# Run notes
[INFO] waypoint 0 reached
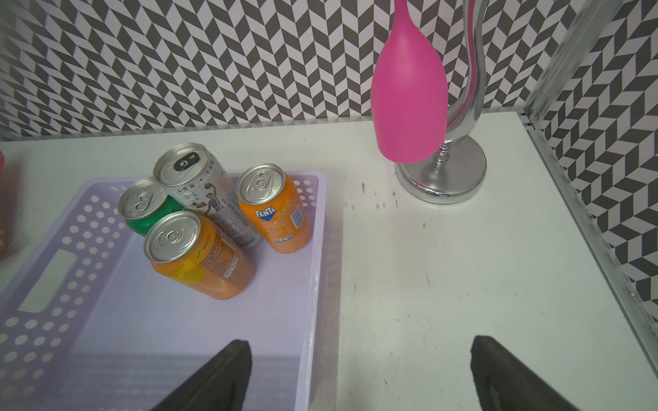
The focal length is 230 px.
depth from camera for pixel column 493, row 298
30 centimeters.
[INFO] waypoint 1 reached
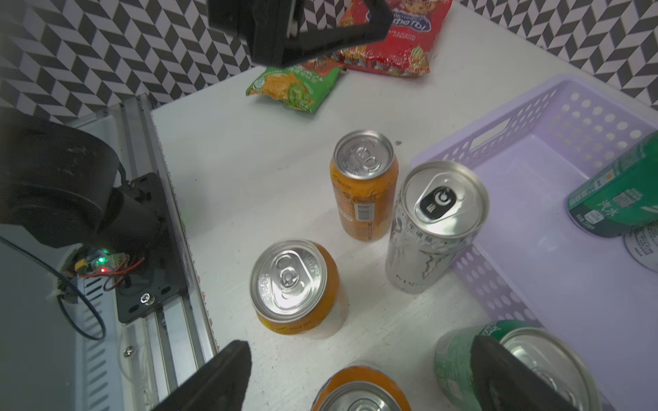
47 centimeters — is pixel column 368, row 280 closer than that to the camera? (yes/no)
Yes.
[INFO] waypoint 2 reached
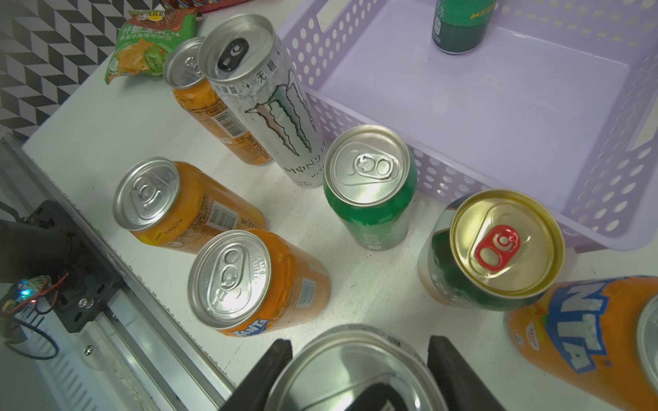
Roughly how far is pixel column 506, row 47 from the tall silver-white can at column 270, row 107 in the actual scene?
31 centimeters.
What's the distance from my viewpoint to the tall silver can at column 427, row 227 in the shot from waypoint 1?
14 centimeters.
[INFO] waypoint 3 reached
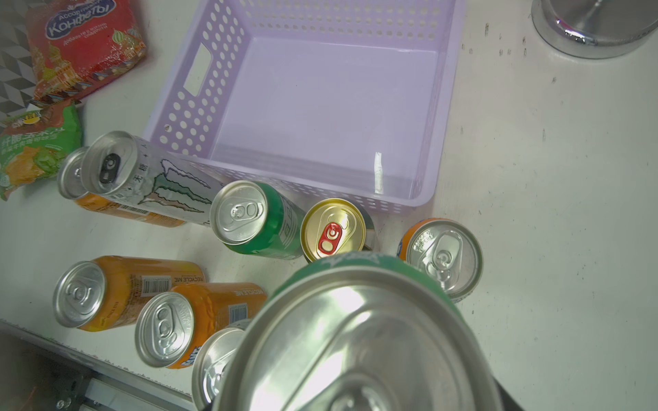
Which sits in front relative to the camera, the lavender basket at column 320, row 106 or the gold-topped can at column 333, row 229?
The gold-topped can.
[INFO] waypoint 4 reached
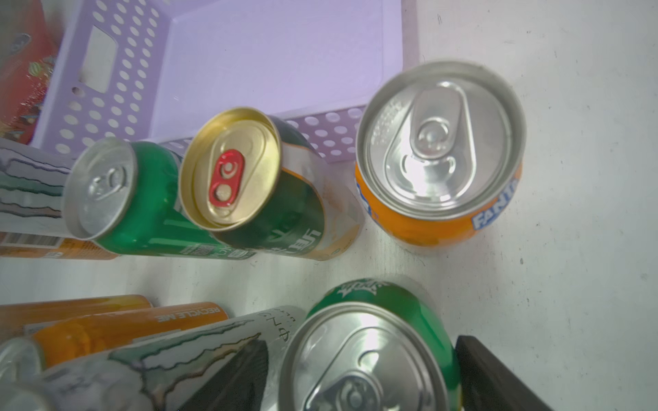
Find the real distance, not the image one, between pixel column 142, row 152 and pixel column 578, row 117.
29 centimeters.
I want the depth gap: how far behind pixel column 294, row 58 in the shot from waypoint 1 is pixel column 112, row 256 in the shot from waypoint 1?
13 centimeters.
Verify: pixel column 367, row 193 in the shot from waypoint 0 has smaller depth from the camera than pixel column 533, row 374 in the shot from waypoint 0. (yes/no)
No.
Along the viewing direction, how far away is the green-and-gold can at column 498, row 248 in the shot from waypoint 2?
12 centimeters.
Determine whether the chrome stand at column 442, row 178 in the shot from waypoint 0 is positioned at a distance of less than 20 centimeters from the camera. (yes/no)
No.
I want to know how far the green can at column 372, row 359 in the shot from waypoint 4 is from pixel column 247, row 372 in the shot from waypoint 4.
4 centimeters.
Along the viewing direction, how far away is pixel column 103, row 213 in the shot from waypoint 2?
31 centimeters.
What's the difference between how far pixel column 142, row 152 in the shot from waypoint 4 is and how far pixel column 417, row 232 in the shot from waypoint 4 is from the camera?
4 centimeters.
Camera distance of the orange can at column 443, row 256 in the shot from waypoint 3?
17 centimeters.
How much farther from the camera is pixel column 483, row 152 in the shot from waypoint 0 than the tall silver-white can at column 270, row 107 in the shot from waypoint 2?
23 centimeters.
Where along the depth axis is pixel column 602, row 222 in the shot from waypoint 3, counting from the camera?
26 centimeters.
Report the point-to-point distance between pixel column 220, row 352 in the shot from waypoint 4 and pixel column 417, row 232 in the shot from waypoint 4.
10 centimeters.
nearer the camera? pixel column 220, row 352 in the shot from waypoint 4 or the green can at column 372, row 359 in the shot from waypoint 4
The green can at column 372, row 359 in the shot from waypoint 4.
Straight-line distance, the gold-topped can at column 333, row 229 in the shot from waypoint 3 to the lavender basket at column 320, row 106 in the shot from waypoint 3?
23 centimeters.
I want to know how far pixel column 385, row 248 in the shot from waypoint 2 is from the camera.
23 centimeters.
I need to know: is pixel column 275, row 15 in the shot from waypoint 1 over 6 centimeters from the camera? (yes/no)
Yes.
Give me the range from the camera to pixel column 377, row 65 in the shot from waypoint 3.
34 centimeters.
